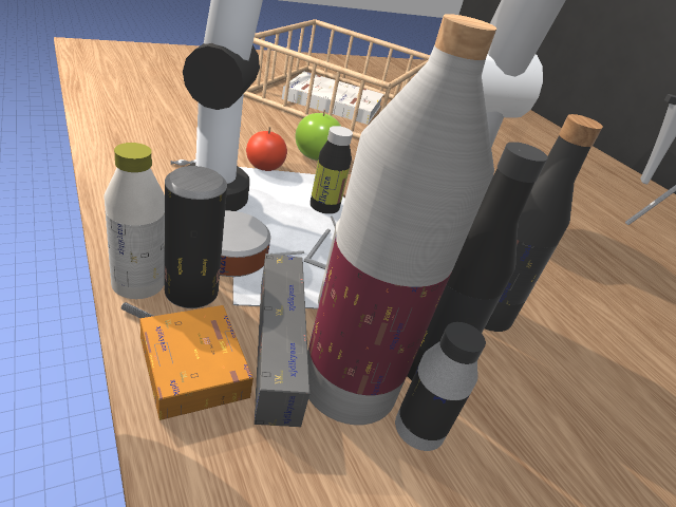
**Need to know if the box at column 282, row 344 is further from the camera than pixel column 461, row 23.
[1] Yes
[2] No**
1

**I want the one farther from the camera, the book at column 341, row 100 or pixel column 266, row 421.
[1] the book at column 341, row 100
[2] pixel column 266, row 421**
1

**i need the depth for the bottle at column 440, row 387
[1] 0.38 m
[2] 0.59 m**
1

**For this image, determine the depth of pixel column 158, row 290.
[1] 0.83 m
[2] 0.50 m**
2

